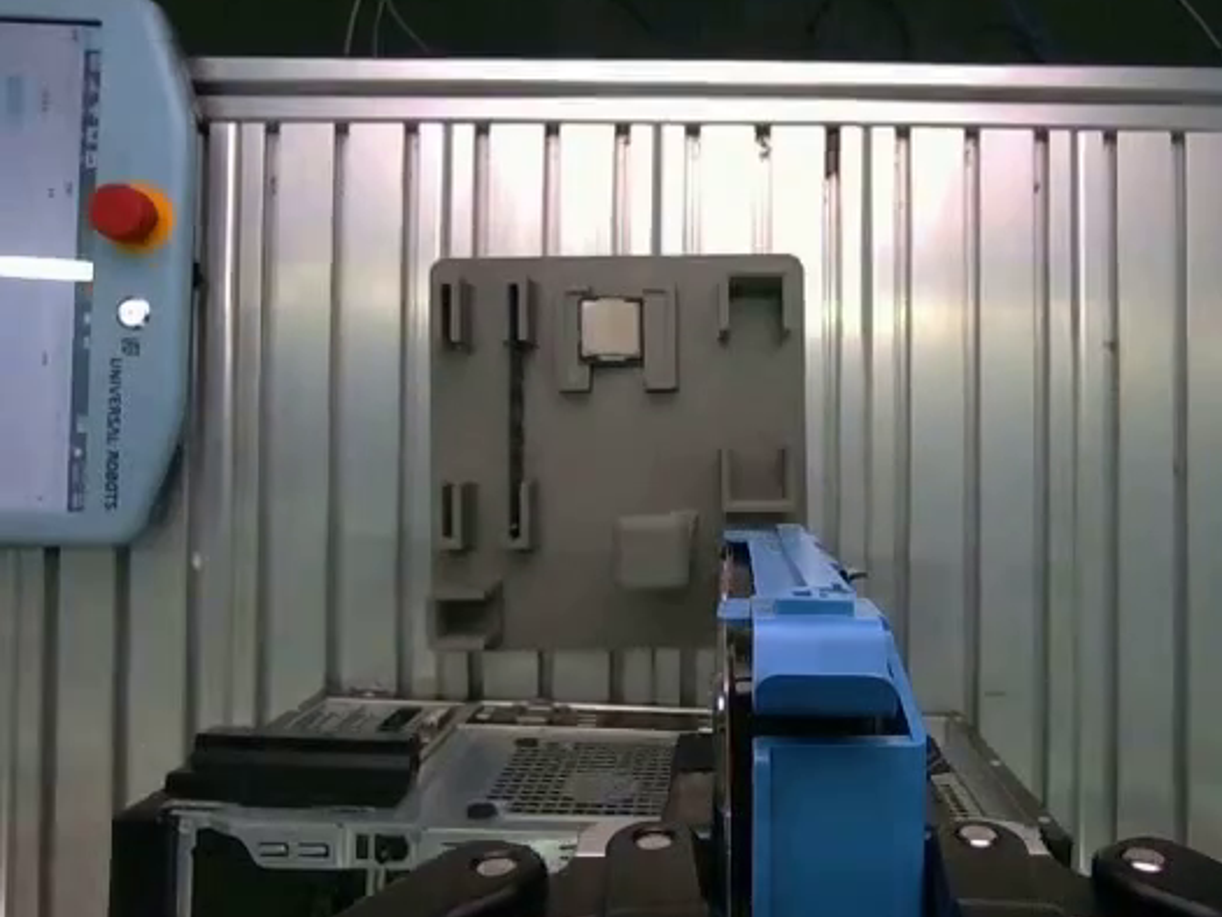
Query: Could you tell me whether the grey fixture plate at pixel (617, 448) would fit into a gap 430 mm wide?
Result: yep
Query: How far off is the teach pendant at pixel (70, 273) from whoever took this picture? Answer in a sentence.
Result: The teach pendant at pixel (70, 273) sits 48.7 cm from the camera.
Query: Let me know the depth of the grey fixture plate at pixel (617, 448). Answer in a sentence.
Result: Measured from the camera, the grey fixture plate at pixel (617, 448) is 51.2 cm away.
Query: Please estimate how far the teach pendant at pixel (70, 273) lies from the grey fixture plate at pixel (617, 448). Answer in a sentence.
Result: The actual distance between the teach pendant at pixel (70, 273) and the grey fixture plate at pixel (617, 448) is close to 30.5 cm.
